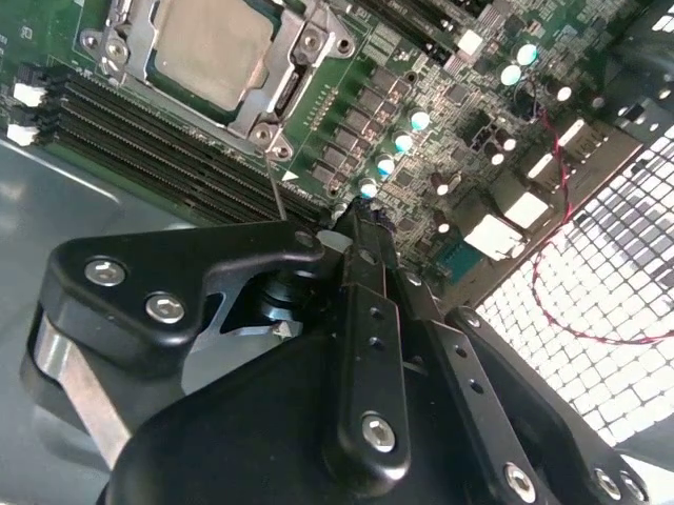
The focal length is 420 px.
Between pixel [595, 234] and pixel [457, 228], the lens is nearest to pixel [595, 234].
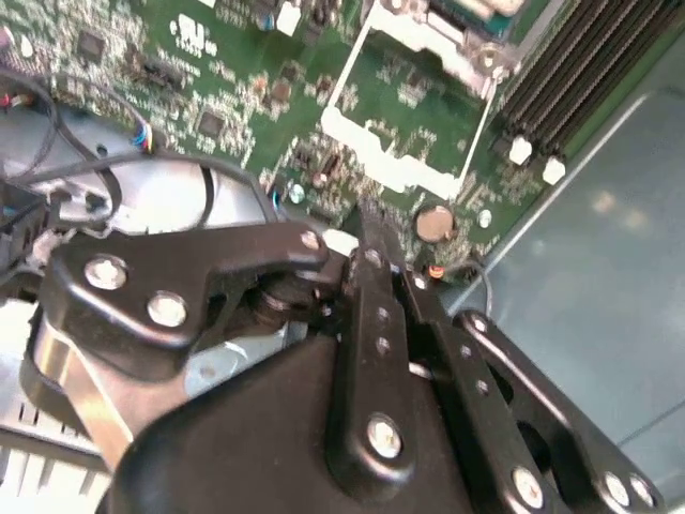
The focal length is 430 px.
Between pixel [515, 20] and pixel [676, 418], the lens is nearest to pixel [515, 20].
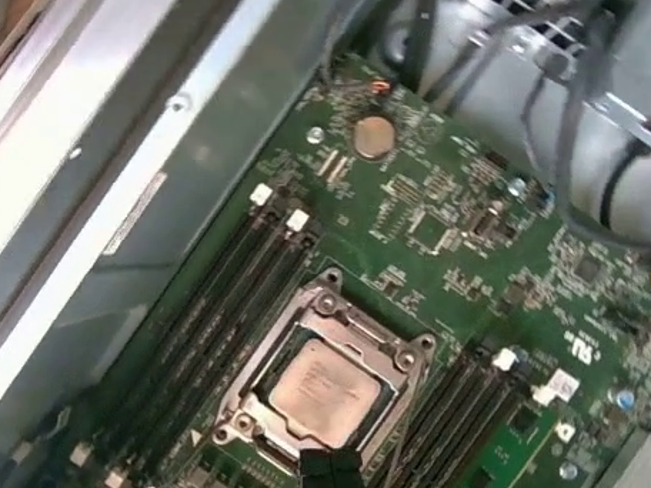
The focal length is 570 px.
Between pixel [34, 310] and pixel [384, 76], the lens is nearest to pixel [34, 310].
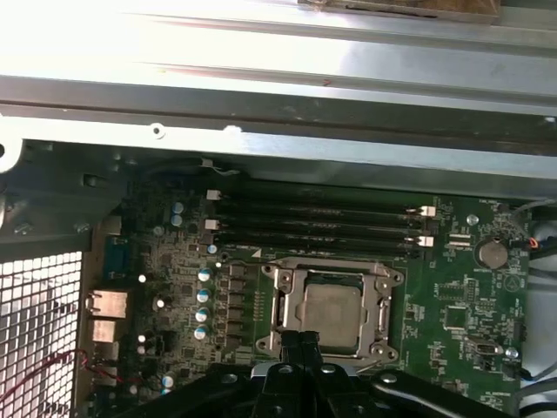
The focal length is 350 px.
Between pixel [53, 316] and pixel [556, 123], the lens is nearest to pixel [556, 123].
